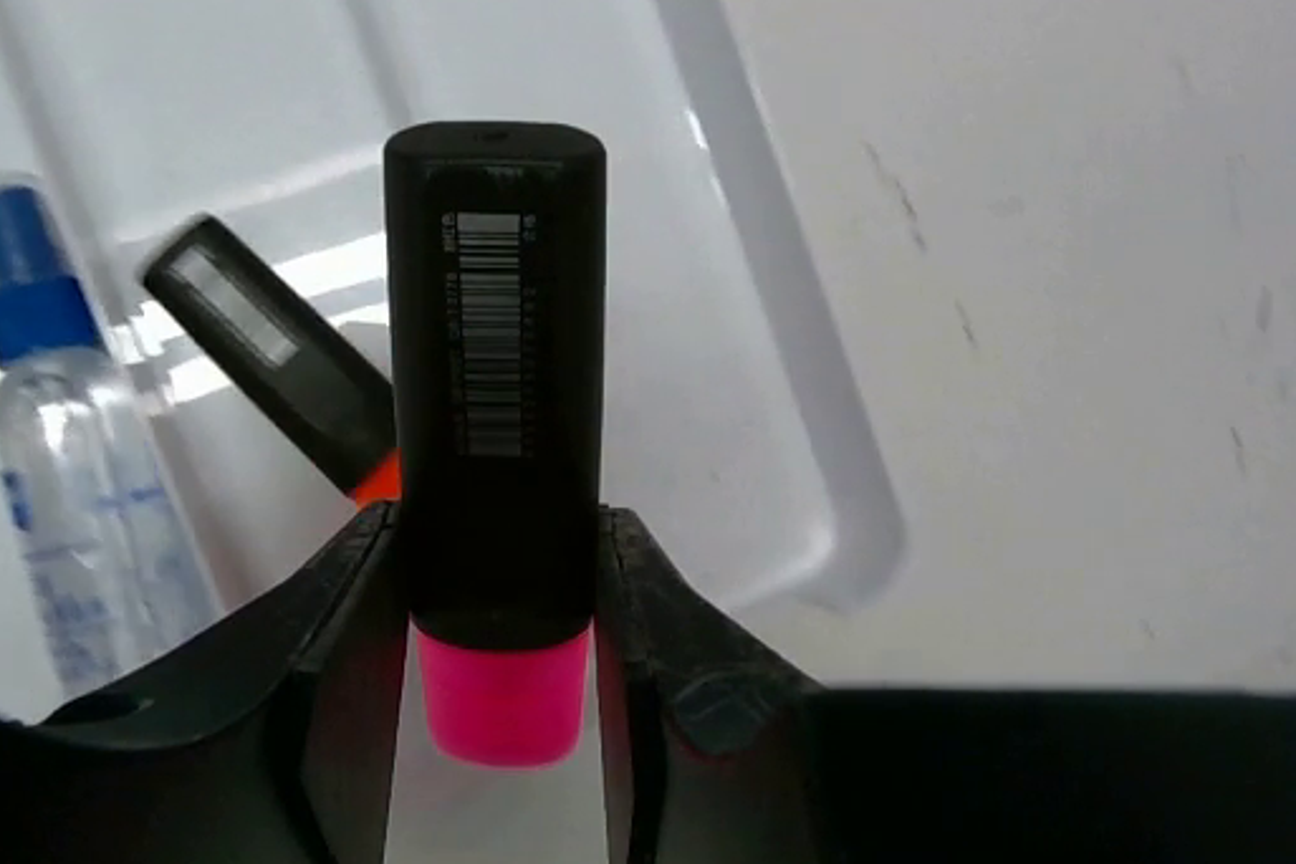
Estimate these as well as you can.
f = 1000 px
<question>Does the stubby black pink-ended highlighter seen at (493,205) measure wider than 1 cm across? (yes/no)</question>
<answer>yes</answer>
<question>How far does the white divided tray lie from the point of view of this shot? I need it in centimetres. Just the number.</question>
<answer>24.1</answer>
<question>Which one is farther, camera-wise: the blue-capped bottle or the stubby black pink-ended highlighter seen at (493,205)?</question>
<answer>blue-capped bottle</answer>
